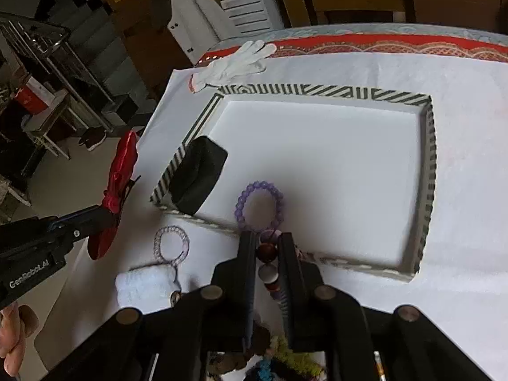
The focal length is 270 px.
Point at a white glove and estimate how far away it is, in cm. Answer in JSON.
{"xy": [245, 61], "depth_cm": 51.8}
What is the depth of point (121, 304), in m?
0.274
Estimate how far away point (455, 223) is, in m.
0.232
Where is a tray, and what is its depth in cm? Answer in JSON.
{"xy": [349, 155], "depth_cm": 32.3}
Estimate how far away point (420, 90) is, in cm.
34.7
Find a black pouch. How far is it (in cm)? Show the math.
Pixel: (193, 179)
Edges: (178, 210), (213, 142)
Apparent size = √((213 - 178)² + (210 - 142)²) = 76 px
Real size ≈ 10.1 cm
Depth = focal length · real size / apparent size = 270 · 10.1 / 76 = 35.9 cm
